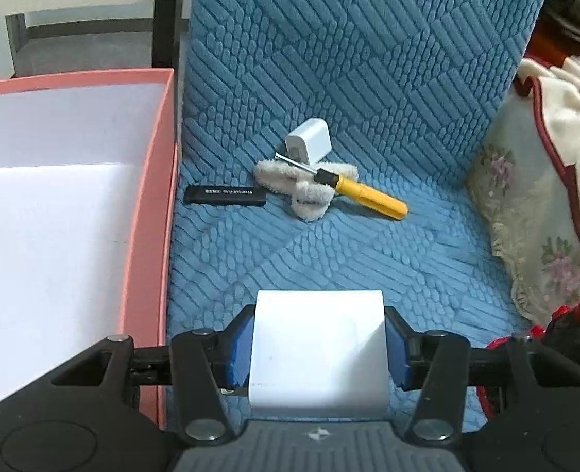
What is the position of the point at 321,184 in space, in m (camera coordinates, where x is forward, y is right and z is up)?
(0.390, 0.032, 0.052)

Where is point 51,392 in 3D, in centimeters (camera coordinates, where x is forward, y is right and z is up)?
(6.5, -5.1, -3.3)

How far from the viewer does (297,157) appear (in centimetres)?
40.7

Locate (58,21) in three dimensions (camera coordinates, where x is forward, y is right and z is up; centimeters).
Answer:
(141.8, -115.3, 102.2)

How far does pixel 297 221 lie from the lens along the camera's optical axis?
40.3 cm

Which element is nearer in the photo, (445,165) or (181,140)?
(181,140)

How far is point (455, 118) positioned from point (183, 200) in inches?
12.64

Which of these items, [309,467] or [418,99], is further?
[418,99]

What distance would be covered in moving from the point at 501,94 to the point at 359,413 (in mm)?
415

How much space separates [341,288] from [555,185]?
0.26 m

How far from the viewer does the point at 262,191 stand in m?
0.41

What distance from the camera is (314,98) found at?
0.39 metres

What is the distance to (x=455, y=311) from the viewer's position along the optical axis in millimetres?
356

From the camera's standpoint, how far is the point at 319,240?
387 mm

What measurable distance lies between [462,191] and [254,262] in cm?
30.4

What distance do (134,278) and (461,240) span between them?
1.188 feet

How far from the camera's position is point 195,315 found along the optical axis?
0.31 m

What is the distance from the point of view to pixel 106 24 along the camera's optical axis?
150.6 cm

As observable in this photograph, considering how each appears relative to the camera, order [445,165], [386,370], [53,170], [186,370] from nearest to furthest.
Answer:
[186,370] < [386,370] < [53,170] < [445,165]

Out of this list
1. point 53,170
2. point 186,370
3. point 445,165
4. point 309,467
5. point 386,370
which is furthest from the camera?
point 445,165

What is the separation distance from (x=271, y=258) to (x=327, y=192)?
88mm

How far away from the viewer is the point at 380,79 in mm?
378
